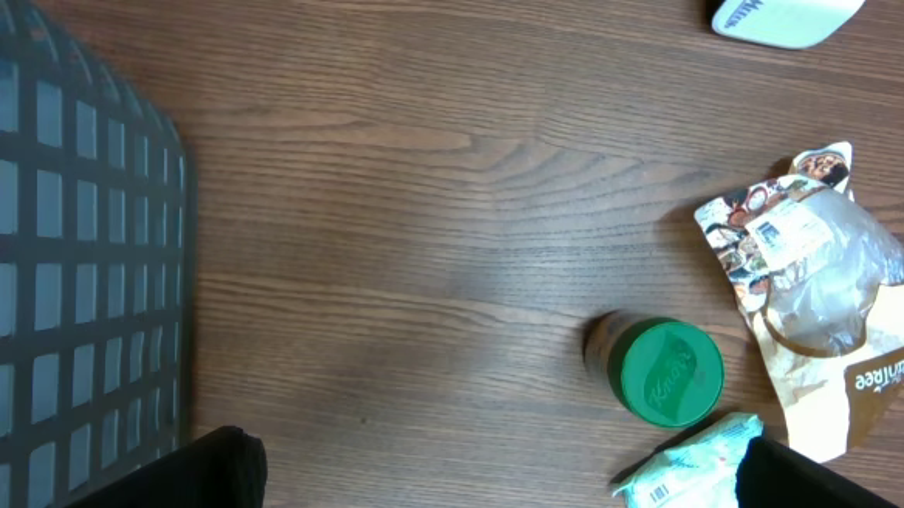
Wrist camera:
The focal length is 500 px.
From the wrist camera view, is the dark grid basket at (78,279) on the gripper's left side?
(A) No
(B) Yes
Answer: (B) Yes
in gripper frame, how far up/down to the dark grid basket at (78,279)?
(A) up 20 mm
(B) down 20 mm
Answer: (B) down 20 mm
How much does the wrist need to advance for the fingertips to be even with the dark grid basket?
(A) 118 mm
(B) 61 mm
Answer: (A) 118 mm
